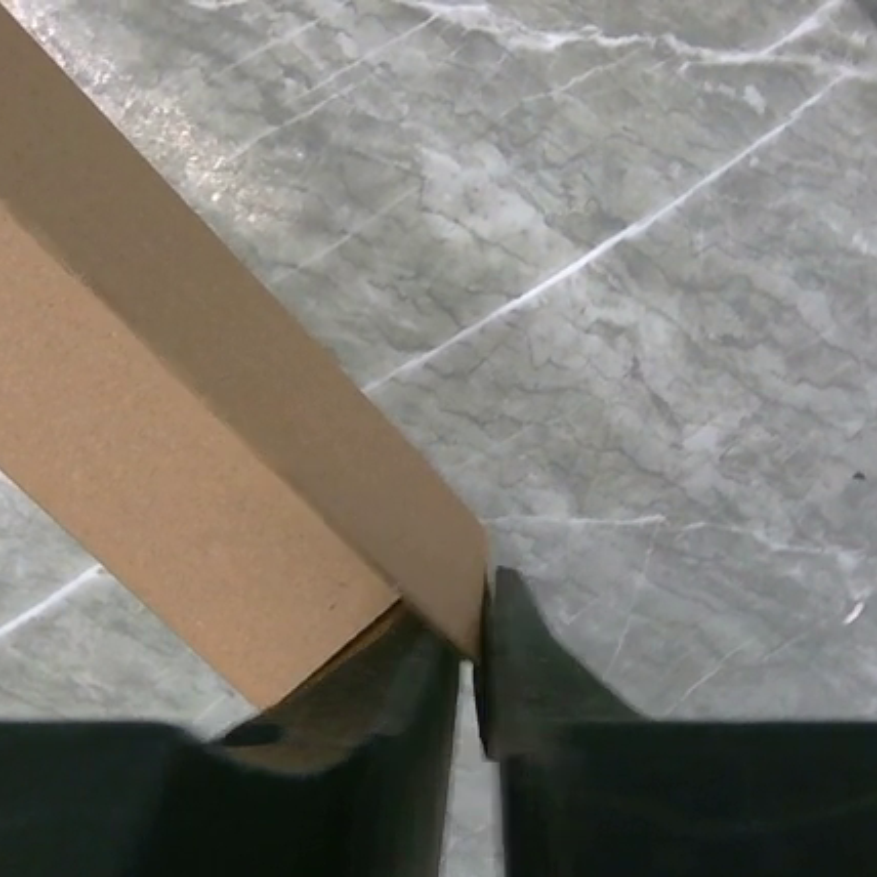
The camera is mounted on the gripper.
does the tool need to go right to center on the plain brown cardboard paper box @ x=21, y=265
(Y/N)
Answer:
N.
